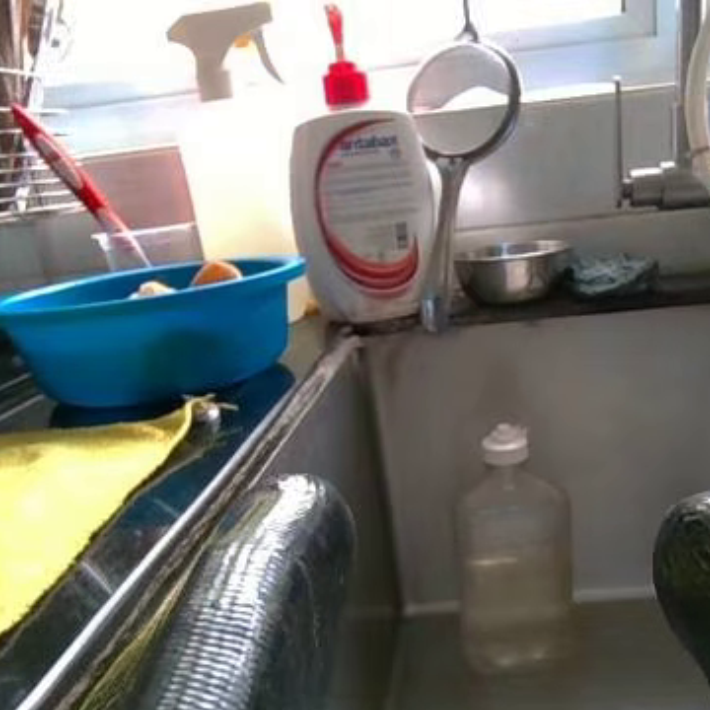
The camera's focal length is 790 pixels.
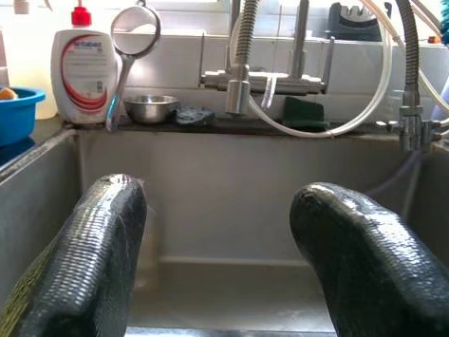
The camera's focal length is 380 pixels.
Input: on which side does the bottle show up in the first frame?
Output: right
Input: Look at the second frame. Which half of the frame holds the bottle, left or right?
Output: left
